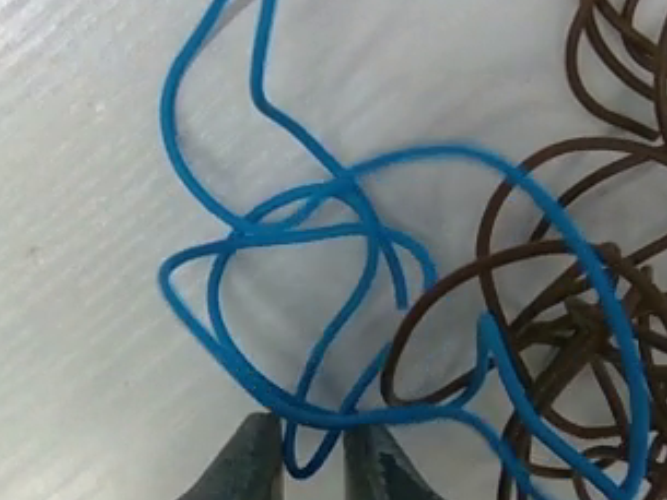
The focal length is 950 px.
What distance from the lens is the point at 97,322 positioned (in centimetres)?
15.1

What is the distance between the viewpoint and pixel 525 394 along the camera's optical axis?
0.150m

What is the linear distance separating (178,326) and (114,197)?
0.023m

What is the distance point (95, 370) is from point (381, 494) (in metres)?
0.066

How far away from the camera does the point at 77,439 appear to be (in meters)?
0.154

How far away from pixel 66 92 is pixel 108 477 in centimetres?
6.3

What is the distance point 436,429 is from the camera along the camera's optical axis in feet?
0.522

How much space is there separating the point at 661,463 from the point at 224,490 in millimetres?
79

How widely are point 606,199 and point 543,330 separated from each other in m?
0.024

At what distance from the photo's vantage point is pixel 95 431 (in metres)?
0.154

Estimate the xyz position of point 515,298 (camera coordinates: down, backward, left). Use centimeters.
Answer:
(0.8, -15.5, -3.0)

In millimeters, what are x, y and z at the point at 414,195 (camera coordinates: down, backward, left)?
(-8, -152, -13)

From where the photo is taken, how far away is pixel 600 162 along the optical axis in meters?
0.154

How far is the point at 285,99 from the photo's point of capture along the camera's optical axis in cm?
14.7

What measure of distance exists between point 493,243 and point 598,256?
17 mm

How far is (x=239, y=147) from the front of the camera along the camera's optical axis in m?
0.148

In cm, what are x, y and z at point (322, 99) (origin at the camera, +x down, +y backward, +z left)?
(-2.3, -14.8, 0.2)

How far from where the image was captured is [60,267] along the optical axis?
14.8 cm
